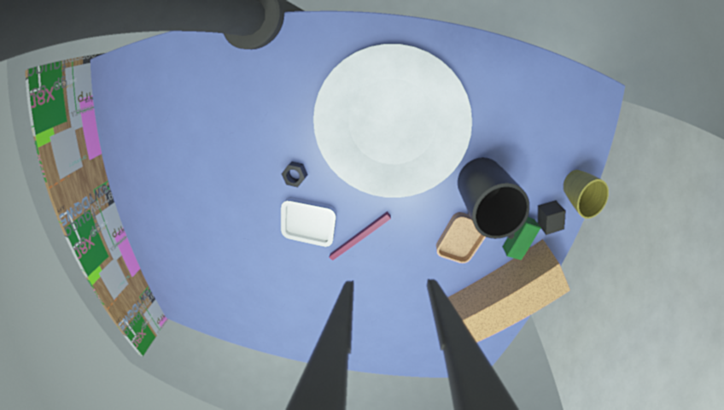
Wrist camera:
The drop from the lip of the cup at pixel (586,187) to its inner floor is 5.6 cm.
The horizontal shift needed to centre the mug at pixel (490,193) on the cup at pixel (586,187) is 17.2 cm.
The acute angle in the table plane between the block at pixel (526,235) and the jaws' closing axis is 75°.
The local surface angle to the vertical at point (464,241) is 90°.
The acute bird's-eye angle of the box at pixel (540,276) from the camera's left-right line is 43°.
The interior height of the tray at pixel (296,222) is 0.8 cm.
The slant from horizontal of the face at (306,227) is 0°.
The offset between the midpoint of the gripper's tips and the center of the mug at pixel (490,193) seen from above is 14.6 cm.
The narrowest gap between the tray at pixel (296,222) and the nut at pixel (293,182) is 2.7 cm.
